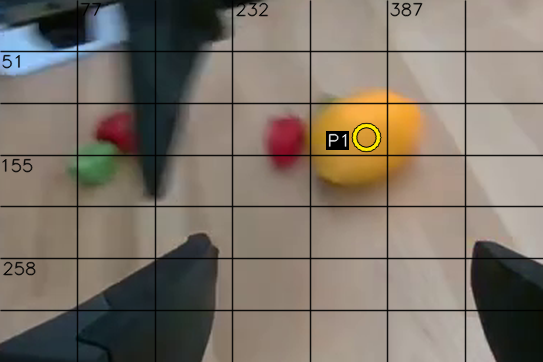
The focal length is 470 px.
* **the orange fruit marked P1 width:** 3.0 in
